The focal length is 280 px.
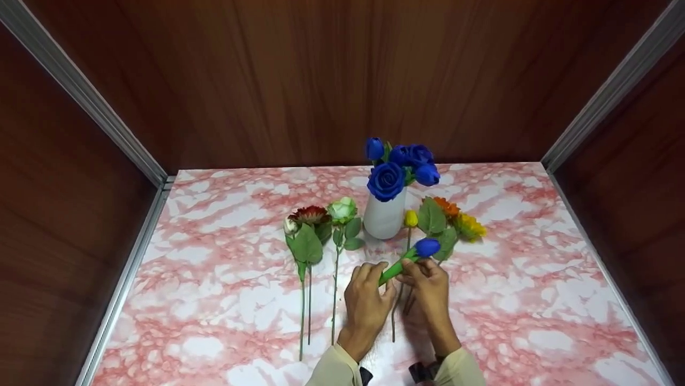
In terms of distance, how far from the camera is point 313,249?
0.675m

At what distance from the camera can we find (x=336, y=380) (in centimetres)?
43.6

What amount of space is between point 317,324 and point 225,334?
0.197 meters

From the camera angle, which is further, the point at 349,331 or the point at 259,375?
the point at 259,375

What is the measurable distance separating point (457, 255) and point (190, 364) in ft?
2.070

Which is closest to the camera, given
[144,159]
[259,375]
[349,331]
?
[349,331]

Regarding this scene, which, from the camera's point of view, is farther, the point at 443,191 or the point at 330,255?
the point at 443,191

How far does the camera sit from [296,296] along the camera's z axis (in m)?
0.640

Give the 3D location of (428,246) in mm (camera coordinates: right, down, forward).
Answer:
(167, 94, 513)

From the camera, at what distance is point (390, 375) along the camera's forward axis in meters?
0.549

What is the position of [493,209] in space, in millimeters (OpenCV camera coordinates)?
(419, 38, 755)

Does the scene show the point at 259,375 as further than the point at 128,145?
No

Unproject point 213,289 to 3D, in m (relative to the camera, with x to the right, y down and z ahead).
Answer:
(-0.288, 0.219, 0.656)

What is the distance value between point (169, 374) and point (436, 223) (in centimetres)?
66.2

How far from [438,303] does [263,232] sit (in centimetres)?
45.8

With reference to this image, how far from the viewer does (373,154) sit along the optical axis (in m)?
0.489

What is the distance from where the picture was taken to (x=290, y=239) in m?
0.698

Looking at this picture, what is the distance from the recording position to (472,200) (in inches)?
30.38

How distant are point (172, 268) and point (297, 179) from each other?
390 millimetres

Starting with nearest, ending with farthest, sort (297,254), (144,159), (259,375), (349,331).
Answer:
(349,331), (259,375), (297,254), (144,159)

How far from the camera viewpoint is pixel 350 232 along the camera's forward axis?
720 millimetres

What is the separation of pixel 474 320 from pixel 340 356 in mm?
325

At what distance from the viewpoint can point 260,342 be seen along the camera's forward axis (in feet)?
1.935
